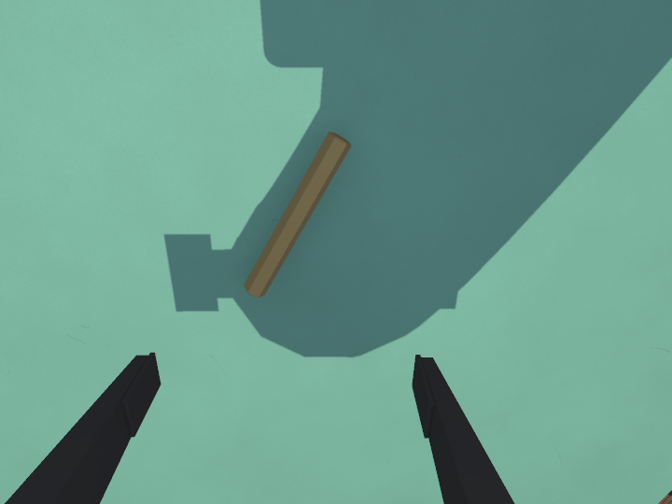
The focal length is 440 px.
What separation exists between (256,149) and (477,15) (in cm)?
7.8

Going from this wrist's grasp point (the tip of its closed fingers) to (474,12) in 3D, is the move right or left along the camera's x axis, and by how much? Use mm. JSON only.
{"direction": "right", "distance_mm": 53}

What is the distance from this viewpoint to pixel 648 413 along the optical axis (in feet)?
0.67

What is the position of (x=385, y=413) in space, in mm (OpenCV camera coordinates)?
(22, 72, 196)

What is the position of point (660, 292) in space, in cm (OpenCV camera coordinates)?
(12.8, 1.6, 17.5)

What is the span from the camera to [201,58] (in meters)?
0.13

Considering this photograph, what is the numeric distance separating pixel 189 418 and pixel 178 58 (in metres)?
0.14

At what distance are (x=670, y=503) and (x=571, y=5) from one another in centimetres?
190.9

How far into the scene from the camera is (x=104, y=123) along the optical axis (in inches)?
5.42

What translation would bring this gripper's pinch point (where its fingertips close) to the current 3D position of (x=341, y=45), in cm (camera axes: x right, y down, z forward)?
(1.4, -9.1, 1.9)

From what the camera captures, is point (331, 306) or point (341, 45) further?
point (331, 306)

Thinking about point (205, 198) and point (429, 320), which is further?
point (429, 320)

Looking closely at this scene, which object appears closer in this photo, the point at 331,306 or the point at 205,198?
the point at 205,198

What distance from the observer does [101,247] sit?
155 millimetres

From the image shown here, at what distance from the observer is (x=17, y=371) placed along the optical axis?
176 millimetres

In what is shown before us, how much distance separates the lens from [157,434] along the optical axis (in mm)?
194

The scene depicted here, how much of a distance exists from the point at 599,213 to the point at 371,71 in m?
0.10

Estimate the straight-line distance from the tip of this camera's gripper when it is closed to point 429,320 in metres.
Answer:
0.08

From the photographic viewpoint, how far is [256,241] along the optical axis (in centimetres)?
15.7

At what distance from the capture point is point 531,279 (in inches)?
6.68

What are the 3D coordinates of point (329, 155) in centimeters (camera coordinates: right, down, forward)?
(-0.2, -3.0, 13.8)

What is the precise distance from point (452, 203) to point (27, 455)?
0.21 meters

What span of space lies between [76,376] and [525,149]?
0.19m

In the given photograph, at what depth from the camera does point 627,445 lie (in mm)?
212
